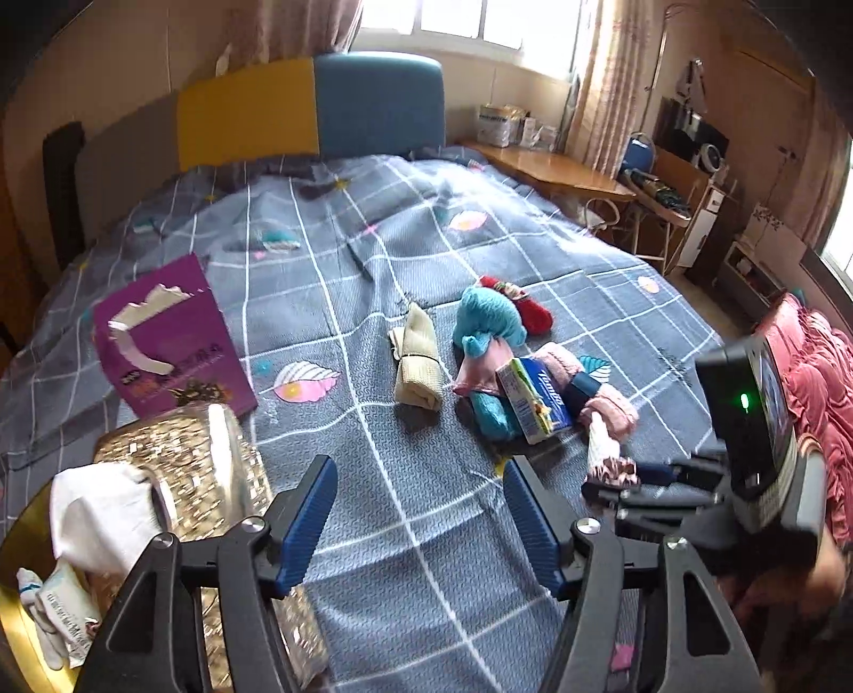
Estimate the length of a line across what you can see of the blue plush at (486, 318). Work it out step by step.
Physical size: about 6.6 cm
Edge pixels: (454, 327), (517, 310)
Size in pixels = sqrt((517 - 454)^2 + (327 - 310)^2) = 65 px
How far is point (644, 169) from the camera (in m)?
1.32
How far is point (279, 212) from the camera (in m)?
0.52
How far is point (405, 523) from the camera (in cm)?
22.7
